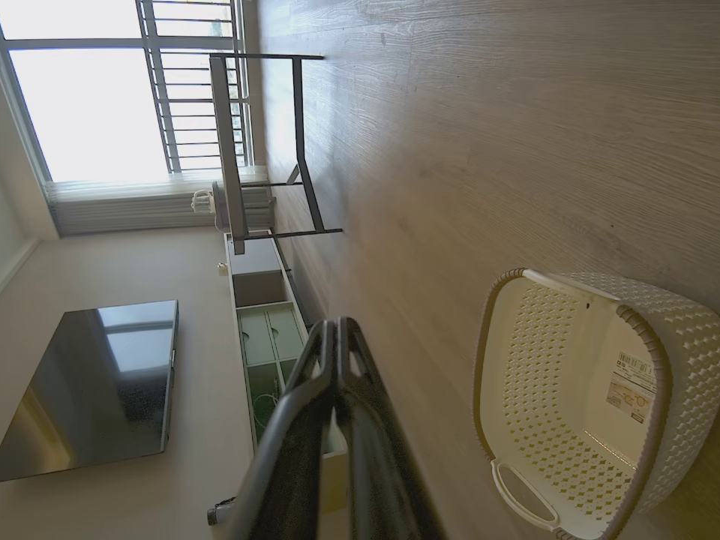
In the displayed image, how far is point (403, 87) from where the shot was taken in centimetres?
110.7

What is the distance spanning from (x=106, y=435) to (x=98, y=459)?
0.113 meters

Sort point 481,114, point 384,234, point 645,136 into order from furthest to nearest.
point 384,234
point 481,114
point 645,136

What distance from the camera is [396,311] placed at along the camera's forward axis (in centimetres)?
127.4

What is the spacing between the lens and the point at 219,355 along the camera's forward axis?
211.9 cm

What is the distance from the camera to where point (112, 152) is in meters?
3.415

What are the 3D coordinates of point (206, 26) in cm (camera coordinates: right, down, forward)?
(-141.2, -224.7, 324.5)

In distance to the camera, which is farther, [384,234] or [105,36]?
[105,36]

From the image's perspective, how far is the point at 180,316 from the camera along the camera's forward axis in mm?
2379

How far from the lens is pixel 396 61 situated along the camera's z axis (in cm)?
113.6

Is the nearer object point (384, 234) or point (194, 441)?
point (384, 234)

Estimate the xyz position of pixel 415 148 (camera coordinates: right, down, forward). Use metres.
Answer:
(0.154, -0.348, 1.067)

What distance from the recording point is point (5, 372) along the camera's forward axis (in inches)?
73.75

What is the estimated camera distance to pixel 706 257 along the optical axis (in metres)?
0.412

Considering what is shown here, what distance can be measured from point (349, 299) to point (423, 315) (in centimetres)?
78.5

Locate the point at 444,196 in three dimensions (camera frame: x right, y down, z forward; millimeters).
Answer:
(206, -183, 931)

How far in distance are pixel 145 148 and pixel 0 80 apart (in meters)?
1.180

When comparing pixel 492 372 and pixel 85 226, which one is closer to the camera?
pixel 492 372

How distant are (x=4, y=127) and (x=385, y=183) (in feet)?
11.345

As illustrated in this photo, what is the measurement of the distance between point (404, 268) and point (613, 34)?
30.59 inches

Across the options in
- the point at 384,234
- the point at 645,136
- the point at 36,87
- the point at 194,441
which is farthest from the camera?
the point at 36,87

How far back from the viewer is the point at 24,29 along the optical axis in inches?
109.62

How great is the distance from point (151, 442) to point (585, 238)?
1.756 meters
